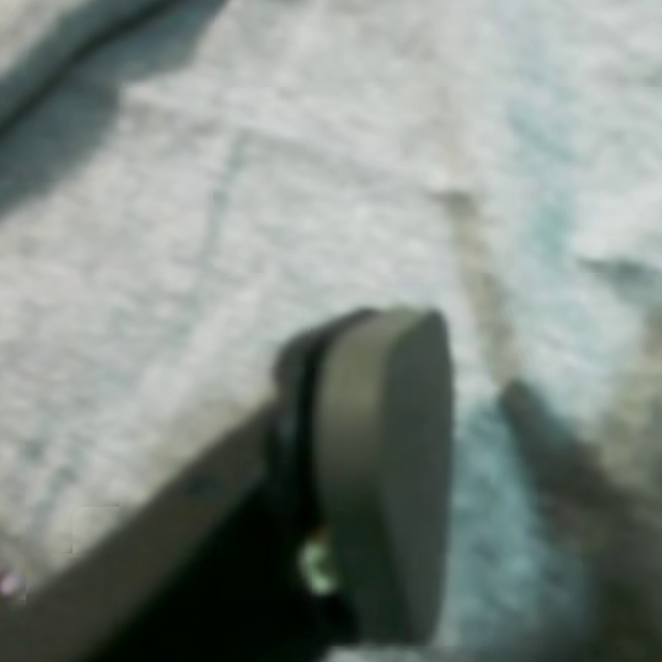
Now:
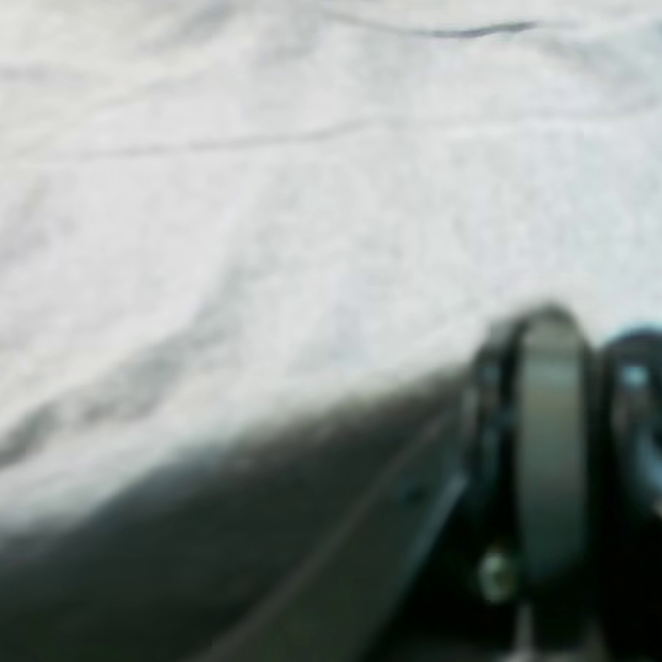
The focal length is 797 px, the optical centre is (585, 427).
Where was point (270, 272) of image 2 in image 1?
out of view
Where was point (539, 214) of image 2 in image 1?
out of view
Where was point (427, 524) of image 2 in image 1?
on the gripper
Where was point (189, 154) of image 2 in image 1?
out of view
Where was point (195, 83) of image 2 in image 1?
out of view
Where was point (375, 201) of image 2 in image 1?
out of view
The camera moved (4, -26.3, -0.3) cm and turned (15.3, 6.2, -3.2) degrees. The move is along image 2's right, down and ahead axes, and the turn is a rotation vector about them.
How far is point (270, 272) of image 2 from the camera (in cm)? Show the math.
Match in image 1: out of view, so can't triangulate
Estimated depth ≈ 28.9 cm
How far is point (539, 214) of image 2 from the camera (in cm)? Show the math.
Match in image 1: out of view, so can't triangulate
Estimated depth ≈ 29.4 cm
